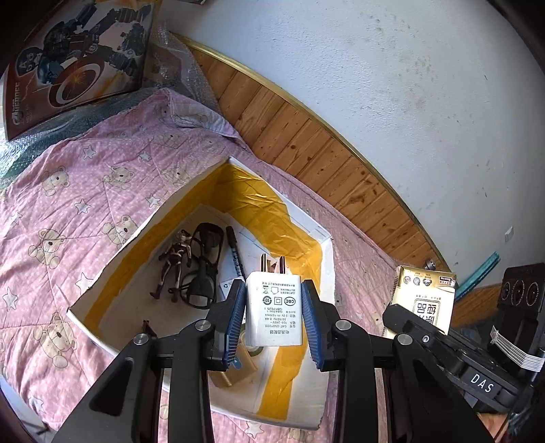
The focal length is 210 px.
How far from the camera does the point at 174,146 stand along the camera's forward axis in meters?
0.434

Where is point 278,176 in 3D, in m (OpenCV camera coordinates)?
(0.018, -0.178, 0.666)

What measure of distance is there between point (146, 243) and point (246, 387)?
0.224 meters

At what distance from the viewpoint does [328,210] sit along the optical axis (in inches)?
29.29

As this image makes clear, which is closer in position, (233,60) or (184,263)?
(184,263)

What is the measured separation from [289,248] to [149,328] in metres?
0.278

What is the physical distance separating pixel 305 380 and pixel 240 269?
20.2 cm

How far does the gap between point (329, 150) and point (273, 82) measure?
284 millimetres

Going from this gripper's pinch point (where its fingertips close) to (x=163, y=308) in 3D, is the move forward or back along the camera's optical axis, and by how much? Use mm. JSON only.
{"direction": "forward", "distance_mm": 99}

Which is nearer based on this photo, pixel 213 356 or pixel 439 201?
pixel 213 356

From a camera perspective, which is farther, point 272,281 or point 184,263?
point 184,263

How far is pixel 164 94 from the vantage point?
0.434 meters

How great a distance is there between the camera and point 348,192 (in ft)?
2.330

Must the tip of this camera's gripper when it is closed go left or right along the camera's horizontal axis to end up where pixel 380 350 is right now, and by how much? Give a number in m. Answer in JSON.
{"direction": "right", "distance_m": 0.044}

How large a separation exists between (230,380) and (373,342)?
18.3cm

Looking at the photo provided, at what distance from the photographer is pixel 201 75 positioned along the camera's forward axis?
18.82 inches

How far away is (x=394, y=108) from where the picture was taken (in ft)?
1.638

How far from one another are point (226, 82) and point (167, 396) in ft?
2.478

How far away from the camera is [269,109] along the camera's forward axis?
0.576 metres

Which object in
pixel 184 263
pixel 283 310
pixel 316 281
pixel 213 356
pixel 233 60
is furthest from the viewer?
pixel 233 60

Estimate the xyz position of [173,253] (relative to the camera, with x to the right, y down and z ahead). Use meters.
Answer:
(-0.138, 0.031, 0.269)

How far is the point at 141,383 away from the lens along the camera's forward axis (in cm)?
4.4

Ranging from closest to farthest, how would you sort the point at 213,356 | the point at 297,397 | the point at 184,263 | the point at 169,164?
the point at 213,356
the point at 297,397
the point at 184,263
the point at 169,164

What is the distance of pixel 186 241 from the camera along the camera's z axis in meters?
0.305

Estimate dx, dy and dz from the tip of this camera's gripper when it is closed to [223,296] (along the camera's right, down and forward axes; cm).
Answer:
(-7.2, 6.1, 16.2)

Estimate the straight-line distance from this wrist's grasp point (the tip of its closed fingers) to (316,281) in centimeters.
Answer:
19.9

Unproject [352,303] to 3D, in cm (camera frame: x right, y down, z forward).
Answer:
(20.5, 18.5, 48.7)
